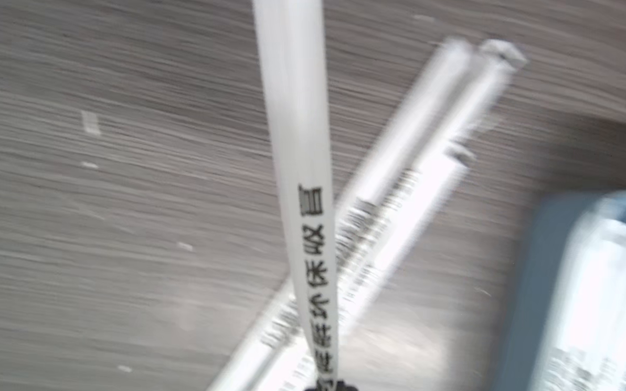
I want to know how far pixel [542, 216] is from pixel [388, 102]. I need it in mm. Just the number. 101
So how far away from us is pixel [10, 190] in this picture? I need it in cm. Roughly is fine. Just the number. 17
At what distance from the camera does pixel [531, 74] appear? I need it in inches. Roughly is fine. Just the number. 7
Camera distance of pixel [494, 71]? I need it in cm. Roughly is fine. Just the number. 17
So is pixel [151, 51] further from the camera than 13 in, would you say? No
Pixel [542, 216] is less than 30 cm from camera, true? Yes
